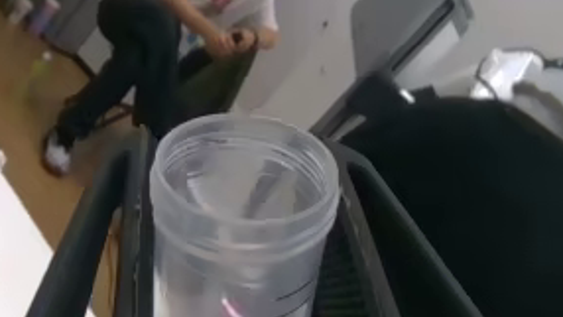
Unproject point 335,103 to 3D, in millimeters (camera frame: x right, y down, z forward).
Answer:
(153, -163, 1972)

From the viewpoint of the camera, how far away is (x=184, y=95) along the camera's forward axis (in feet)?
8.04

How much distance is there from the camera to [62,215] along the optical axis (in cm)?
199.1

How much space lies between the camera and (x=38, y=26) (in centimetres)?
317.7

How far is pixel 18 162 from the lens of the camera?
6.717 feet

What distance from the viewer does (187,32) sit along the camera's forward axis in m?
2.57

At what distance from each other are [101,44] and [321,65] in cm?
181.4

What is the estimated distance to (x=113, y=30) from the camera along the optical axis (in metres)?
2.32

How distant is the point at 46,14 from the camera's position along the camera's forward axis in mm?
3137

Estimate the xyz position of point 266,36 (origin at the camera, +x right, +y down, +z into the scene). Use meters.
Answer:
(-0.068, -0.482, 2.581)

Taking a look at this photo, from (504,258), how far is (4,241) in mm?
554

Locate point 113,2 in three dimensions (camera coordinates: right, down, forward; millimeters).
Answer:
(-620, -571, 2304)

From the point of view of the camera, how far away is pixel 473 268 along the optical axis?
2.499ft

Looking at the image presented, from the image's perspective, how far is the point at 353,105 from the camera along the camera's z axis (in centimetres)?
196.7
